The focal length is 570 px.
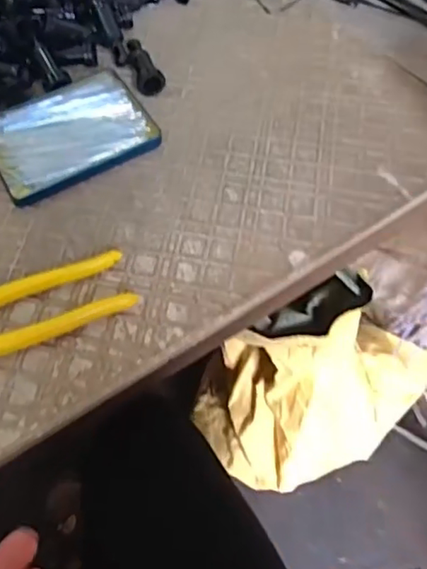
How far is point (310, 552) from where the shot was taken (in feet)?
3.425

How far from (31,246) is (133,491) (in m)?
0.281

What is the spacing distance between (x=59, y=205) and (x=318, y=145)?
0.209 meters

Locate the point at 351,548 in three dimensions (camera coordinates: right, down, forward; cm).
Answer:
(22.5, 42.9, 105.9)

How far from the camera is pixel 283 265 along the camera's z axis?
1.302 ft

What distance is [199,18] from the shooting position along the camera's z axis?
528 millimetres

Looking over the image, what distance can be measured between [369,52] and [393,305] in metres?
0.662

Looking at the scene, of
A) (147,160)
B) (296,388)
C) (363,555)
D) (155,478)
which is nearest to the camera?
(147,160)

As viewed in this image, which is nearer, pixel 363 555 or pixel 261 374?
pixel 261 374

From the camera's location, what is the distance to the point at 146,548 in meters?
0.551

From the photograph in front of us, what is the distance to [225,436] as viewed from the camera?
38.96 inches

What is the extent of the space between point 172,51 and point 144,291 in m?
0.252

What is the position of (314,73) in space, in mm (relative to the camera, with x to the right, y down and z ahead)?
(91, -188, 489)

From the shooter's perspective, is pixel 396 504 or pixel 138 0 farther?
pixel 396 504

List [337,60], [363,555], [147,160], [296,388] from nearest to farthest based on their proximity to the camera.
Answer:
[147,160]
[337,60]
[296,388]
[363,555]

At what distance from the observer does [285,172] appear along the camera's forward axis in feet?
1.430

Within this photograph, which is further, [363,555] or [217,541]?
[363,555]

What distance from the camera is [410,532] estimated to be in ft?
3.534

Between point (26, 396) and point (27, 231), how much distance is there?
0.122 metres

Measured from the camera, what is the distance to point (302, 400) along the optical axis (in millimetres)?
818

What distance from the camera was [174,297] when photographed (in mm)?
384

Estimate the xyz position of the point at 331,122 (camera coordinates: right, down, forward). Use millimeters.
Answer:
(97, -134, 460)

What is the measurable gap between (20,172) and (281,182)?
8.00 inches
